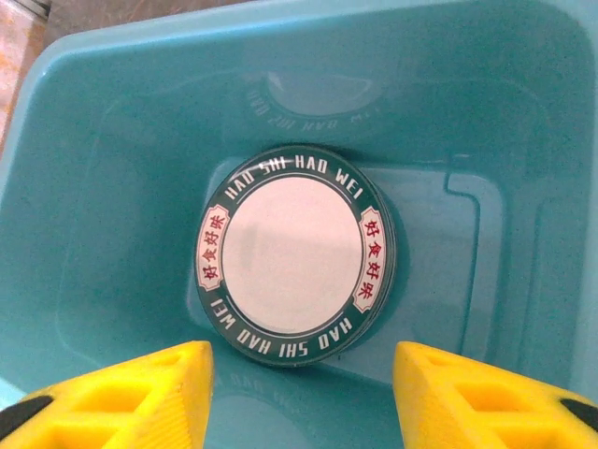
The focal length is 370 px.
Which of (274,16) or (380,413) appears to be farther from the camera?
(380,413)

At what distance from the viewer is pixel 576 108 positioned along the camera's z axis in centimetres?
12.4

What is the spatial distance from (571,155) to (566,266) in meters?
0.039

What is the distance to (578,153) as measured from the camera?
0.399 feet

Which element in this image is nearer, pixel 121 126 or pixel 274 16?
pixel 274 16

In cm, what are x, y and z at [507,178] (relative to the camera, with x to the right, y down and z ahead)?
(14.6, -3.1, 25.8)

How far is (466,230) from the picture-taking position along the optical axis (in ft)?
0.924

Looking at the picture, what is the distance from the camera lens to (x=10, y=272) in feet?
0.794

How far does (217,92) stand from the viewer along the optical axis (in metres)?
0.245

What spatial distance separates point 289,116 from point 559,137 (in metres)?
0.168

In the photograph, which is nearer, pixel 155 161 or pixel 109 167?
pixel 109 167

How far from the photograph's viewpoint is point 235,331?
0.308 meters

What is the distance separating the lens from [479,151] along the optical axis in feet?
0.828

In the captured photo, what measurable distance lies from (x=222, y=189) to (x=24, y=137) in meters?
0.150

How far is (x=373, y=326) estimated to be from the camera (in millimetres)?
299

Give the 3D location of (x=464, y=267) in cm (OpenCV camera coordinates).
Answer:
(12.4, 3.5, 27.8)

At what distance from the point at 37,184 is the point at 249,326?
0.621ft
